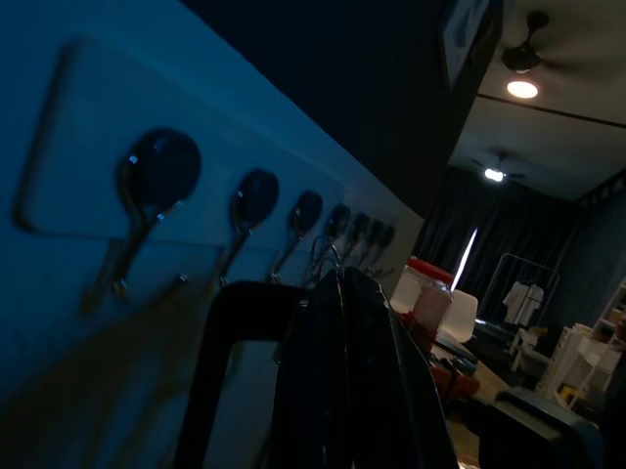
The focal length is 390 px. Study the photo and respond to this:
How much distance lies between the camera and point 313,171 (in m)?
0.176

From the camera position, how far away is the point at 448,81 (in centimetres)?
34.0

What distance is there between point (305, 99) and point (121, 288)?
0.317 ft

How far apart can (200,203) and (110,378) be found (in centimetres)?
5.7

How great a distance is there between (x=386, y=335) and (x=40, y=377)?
83 millimetres

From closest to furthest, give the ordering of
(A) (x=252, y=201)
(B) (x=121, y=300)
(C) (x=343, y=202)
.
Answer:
(B) (x=121, y=300) < (A) (x=252, y=201) < (C) (x=343, y=202)

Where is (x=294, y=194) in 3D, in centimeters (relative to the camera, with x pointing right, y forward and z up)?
(-0.8, 16.6, 1.7)

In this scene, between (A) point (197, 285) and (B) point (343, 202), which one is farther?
(B) point (343, 202)

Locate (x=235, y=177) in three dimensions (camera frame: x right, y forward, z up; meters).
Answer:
(-0.025, 0.126, 0.019)

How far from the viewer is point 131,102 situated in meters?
0.086

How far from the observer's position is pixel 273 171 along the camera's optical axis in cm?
14.5

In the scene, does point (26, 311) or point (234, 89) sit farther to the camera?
point (234, 89)

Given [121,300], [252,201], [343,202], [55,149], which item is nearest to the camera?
[55,149]

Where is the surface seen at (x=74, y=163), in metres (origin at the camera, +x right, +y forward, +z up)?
(-0.050, 0.081, 0.015)

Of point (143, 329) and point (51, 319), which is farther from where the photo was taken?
point (143, 329)

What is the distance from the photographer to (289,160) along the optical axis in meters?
0.153

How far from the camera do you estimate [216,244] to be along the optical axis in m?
0.130

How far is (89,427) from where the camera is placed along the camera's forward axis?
0.111 m

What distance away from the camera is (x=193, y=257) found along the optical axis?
0.122 metres

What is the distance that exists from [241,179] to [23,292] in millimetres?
68

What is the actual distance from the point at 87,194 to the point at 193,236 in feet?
0.120

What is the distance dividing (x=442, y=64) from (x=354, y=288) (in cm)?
28.5

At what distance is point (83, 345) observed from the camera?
0.100 metres
